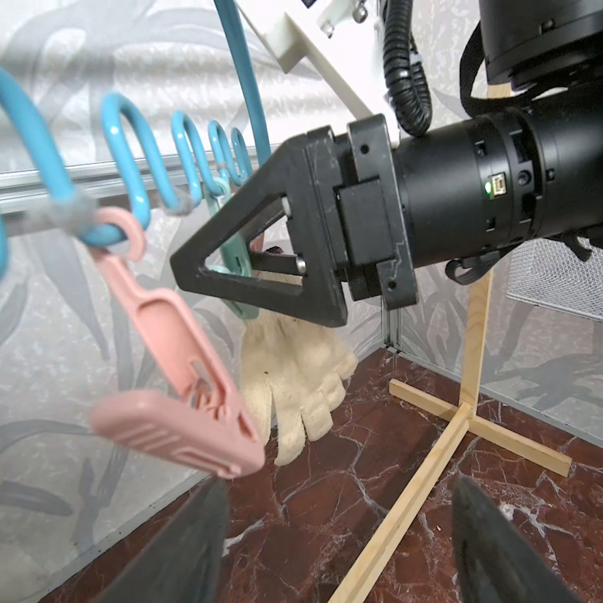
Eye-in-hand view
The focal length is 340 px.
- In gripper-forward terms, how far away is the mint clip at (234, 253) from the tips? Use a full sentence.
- Moving straight along its axis, the tool tip reaches the level of the mint clip at (234, 253) after 10cm.
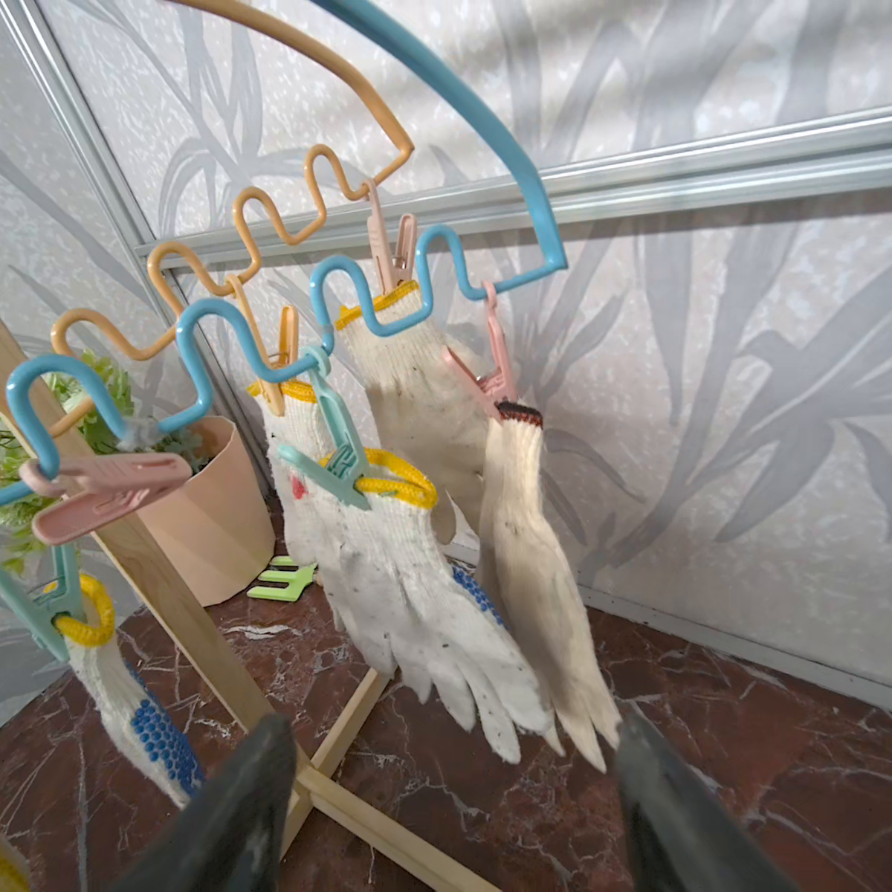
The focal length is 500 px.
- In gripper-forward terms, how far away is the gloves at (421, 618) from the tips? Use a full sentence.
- Moving straight along its axis, the tool tip reaches the level of the gloves at (421, 618) after 14cm.
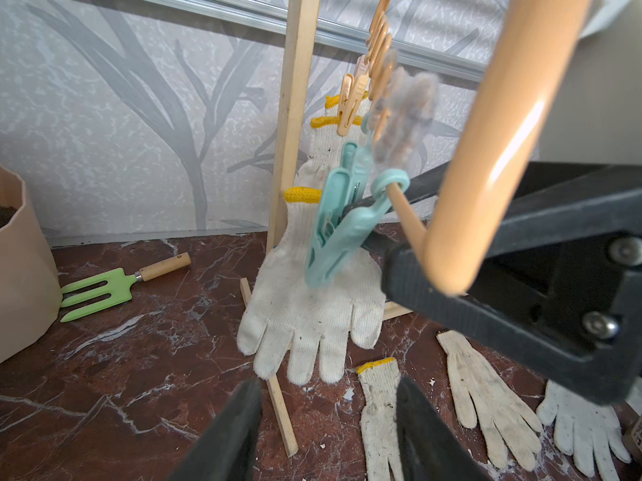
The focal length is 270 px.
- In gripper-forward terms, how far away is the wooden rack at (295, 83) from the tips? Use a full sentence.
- Moving straight along its axis, the tool tip reaches the level of the wooden rack at (295, 83) after 14cm.
